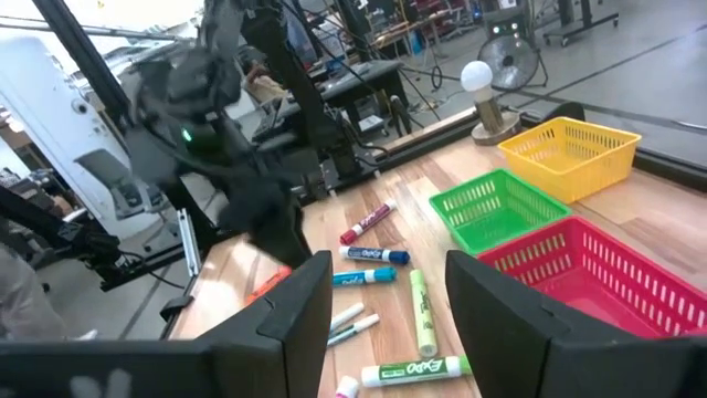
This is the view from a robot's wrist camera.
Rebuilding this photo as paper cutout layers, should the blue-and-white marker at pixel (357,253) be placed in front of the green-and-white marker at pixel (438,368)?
No.
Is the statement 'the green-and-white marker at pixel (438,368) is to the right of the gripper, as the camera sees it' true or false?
True.
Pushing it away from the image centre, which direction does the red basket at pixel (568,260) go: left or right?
Right.
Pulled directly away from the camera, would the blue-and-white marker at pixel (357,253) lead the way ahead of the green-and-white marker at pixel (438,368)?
Yes.
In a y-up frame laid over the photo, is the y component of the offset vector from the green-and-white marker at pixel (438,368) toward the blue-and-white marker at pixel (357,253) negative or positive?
Positive.
